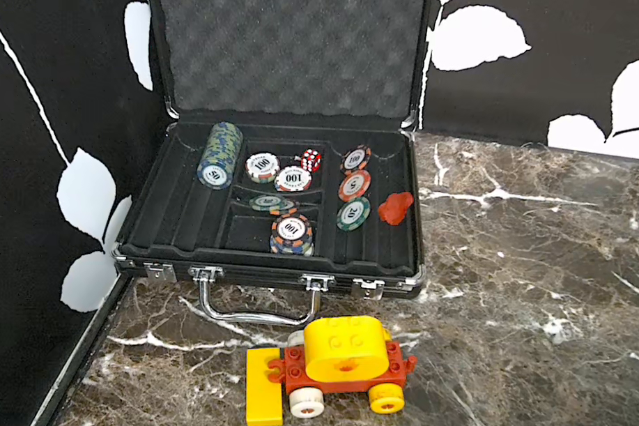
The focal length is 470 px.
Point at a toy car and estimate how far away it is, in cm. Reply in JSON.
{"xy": [343, 357], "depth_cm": 33.9}
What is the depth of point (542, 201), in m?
0.52
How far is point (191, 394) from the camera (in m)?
0.39
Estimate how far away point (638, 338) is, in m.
0.41
